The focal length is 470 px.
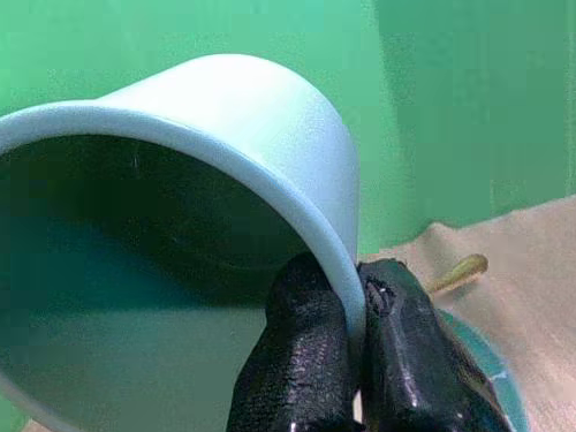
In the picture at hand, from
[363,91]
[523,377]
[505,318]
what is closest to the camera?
[523,377]

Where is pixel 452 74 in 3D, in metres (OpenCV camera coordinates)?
(0.145, -0.125, 0.413)

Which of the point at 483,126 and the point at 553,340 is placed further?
the point at 483,126

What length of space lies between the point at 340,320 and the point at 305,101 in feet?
0.212

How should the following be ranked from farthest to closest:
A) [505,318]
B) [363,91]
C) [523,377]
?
1. [363,91]
2. [505,318]
3. [523,377]

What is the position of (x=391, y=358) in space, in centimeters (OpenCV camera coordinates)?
(1.4, 1.9, 6.1)

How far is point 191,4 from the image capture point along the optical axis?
1.257ft

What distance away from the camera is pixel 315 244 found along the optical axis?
7.1 cm

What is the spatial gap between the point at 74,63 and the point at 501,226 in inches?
16.52

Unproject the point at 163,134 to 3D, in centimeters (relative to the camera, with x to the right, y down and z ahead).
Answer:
(-1.8, -1.1, 6.8)

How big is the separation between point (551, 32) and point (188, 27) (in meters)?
0.309

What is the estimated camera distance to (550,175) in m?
0.458

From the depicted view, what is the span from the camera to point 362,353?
73mm

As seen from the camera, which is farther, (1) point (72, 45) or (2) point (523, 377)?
(1) point (72, 45)

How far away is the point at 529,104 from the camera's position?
42.7 centimetres

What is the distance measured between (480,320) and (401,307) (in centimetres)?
32.6

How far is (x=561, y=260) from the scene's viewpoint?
0.397 m

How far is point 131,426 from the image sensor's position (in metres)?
0.101

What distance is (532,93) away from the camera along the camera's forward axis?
423mm

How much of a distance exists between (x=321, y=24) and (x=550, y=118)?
232 millimetres

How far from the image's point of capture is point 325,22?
39.2cm

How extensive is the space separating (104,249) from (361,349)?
0.276 ft
